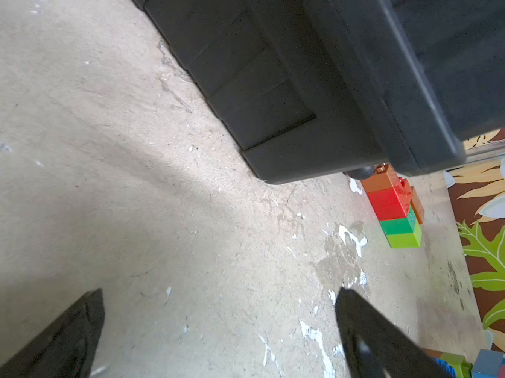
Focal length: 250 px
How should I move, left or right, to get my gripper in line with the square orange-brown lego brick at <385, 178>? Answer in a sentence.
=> With respect to the fingers, the square orange-brown lego brick at <385, 178> is located on the right.
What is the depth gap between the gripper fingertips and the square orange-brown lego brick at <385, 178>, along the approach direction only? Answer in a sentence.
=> Ignoring sideways offset, the square orange-brown lego brick at <385, 178> is ahead of the fingertips along the approach axis by 197 mm.
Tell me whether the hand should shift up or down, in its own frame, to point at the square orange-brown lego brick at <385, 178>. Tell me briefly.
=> The gripper should go down.
